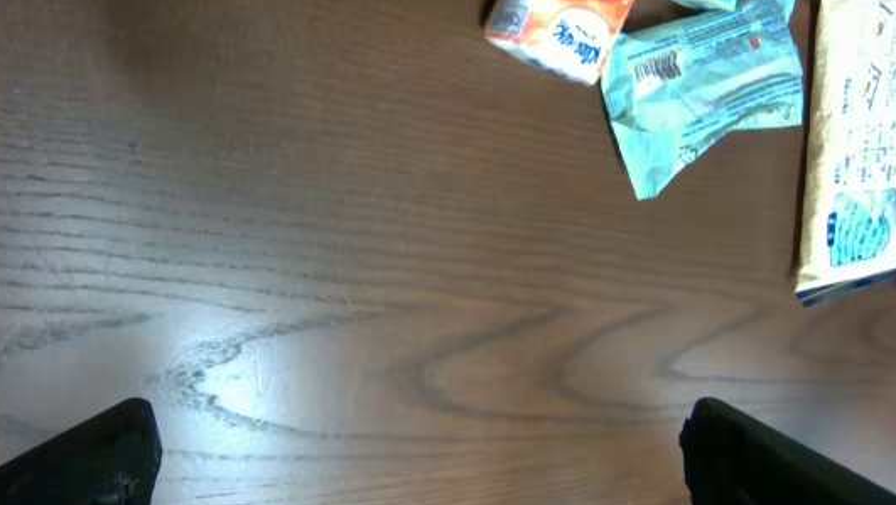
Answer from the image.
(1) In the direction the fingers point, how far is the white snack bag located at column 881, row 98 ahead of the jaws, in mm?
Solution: ~272 millimeters.
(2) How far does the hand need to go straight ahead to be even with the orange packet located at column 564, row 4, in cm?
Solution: ~16.8 centimeters.
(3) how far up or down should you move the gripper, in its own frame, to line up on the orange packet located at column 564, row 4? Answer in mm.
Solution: 59 millimeters up.
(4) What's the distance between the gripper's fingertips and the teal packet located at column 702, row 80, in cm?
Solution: ~24.5 centimeters.
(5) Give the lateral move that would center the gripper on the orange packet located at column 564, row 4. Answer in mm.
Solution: 60 millimeters to the right.
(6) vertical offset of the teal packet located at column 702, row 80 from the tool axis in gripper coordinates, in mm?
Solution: 24 millimeters up.
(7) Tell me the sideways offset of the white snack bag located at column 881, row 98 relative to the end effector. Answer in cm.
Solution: 29.1 centimeters to the right.
